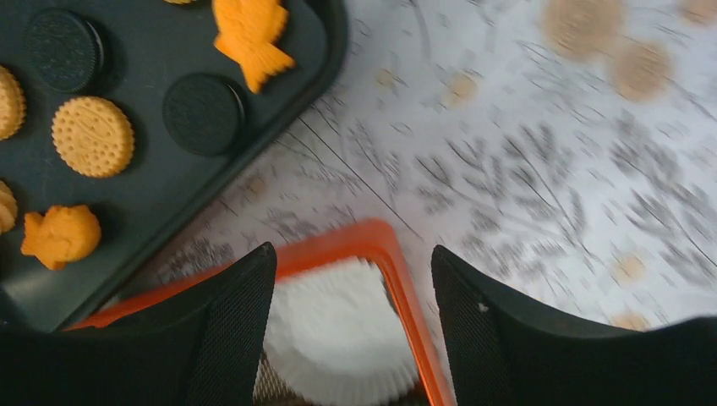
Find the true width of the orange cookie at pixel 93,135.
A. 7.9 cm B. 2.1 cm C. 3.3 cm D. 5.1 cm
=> D. 5.1 cm
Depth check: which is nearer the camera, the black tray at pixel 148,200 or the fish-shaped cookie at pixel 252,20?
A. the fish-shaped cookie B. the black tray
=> A. the fish-shaped cookie
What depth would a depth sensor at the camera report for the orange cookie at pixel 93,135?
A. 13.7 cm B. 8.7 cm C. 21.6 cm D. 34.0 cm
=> C. 21.6 cm
